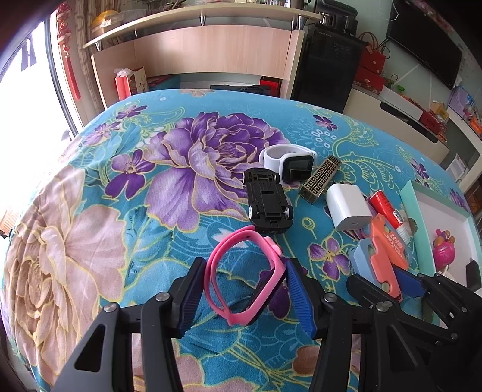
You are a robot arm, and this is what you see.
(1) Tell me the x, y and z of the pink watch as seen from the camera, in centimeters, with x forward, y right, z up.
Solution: (11.1, 1.4, -4.8)
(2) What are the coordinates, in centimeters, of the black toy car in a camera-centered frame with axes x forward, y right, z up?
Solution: (14.5, 2.0, 0.0)
